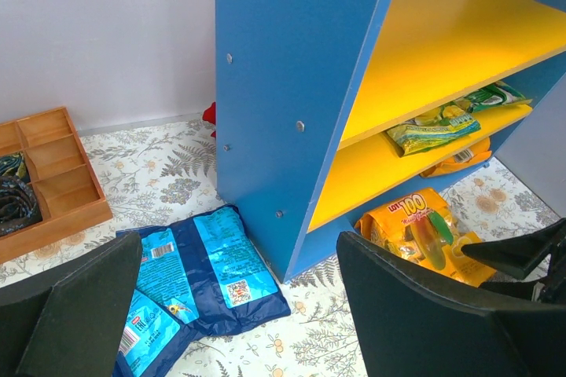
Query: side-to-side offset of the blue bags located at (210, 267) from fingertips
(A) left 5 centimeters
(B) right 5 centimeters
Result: (A)
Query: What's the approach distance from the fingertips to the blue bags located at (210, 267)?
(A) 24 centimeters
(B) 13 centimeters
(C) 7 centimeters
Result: (B)
